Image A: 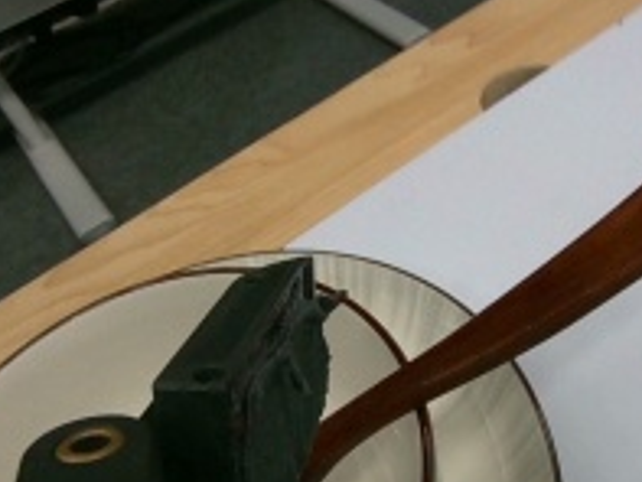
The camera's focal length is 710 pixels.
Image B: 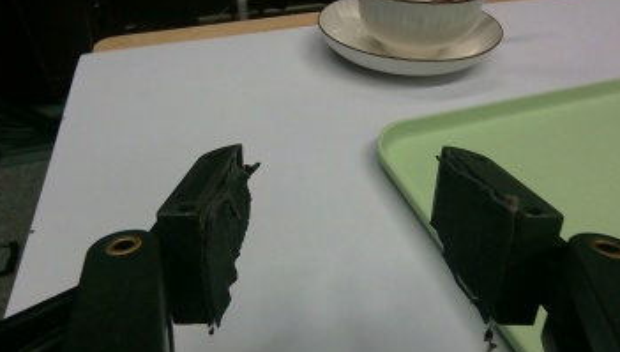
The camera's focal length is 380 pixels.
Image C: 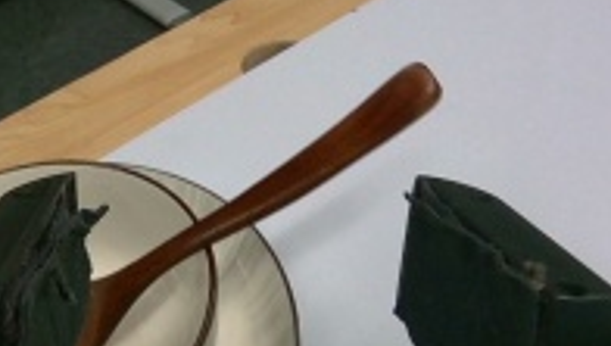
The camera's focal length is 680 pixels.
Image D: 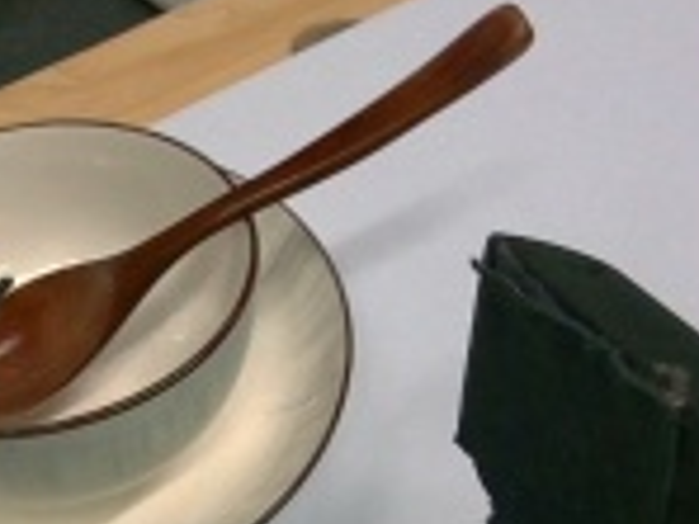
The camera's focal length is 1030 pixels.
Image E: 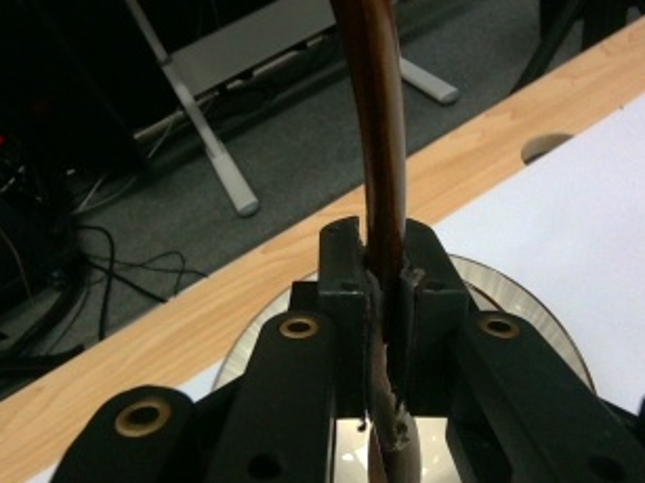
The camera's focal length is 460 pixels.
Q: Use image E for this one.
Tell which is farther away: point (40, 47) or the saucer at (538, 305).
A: In terms of distance to the camera, between point (40, 47) and the saucer at (538, 305) the larger belongs to point (40, 47).
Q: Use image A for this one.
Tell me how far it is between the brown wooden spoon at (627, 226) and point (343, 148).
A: A string stretched from the brown wooden spoon at (627, 226) to point (343, 148) would measure 250 mm.
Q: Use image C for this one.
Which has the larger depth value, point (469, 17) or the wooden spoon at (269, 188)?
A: Between point (469, 17) and the wooden spoon at (269, 188), the one lying at greater depth is point (469, 17).
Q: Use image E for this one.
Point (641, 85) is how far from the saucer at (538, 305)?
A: From the saucer at (538, 305) to point (641, 85) it is 283 mm.
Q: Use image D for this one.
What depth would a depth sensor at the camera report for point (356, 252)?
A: The distance from the camera to point (356, 252) is 359 mm.
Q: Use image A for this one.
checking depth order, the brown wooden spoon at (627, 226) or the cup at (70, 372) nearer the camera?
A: In the comparison between the brown wooden spoon at (627, 226) and the cup at (70, 372), the closer to the camera is the brown wooden spoon.
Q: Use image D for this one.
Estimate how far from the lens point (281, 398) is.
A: The distance from the camera to point (281, 398) is 287 mm.
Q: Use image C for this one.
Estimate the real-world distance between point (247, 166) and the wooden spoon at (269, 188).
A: The 3D distance between point (247, 166) and the wooden spoon at (269, 188) comes to 139 mm.
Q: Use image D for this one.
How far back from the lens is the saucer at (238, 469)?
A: The z-distance from the camera to the saucer at (238, 469) is 271 mm.
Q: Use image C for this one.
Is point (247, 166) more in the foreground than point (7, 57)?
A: yes
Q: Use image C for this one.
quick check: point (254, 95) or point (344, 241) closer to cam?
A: Checking point (254, 95) against point (344, 241), the one with less depth is point (344, 241).
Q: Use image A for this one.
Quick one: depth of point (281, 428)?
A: Point (281, 428) is at a depth of 86 mm.
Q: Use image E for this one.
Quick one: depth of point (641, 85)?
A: The picture puts point (641, 85) at a depth of 378 mm.
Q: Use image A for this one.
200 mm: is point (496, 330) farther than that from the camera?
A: no
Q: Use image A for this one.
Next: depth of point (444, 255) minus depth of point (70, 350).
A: Depth-wise, point (444, 255) exceeds point (70, 350) by 80 mm.
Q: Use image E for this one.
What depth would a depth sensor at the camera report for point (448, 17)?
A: From the lens, point (448, 17) is about 1945 mm away.
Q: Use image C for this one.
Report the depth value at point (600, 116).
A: The depth at point (600, 116) is 362 mm.
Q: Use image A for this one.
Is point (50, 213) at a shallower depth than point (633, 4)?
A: no
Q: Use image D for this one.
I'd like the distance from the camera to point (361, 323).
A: The range from the camera to point (361, 323) is 335 mm.
